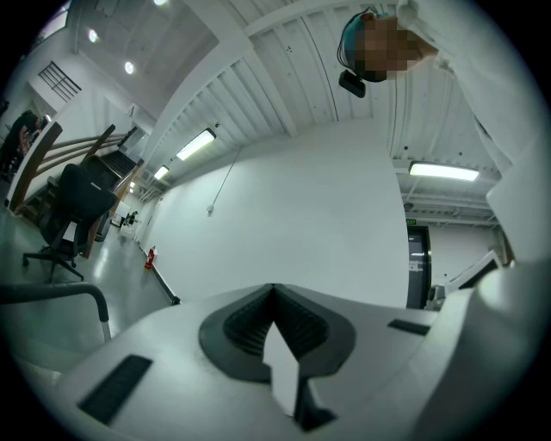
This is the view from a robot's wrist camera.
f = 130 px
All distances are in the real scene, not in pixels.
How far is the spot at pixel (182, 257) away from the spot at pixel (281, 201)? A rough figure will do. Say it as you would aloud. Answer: One hundred fifty centimetres.
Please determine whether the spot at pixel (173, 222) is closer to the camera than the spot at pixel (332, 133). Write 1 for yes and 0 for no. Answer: 0
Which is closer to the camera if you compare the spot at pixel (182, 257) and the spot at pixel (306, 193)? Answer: The spot at pixel (306, 193).
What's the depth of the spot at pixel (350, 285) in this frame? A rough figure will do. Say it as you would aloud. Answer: Sixty-four centimetres.
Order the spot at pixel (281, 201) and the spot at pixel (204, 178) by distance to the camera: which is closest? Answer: The spot at pixel (281, 201).
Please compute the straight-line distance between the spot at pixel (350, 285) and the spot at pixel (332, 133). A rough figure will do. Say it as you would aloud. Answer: One hundred forty-eight centimetres.
